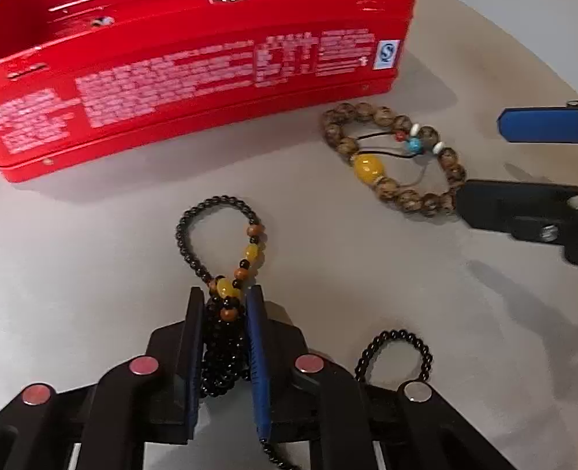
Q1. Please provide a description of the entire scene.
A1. A black gripper reaches in from the bottom edge over a pale surface on which strings of beads are lying. A red container with light printed text stands at the top, and a bracelet of brown beads with a yellow bead rests near it. Dark and blue objects extend into view from the right edge.

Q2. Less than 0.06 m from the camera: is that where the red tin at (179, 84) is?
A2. no

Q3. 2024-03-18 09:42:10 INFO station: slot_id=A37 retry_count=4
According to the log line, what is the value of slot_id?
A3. The value is A37.

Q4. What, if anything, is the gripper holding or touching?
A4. The gripper appears to be holding a string of small black beads with some orange and yellow ones.

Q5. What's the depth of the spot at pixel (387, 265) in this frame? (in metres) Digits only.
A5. 0.142

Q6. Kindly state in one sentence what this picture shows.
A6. The picture shows a black gripper at a string of small dark beads on a pale surface, with a brown beaded bracelet and a red container nearby.

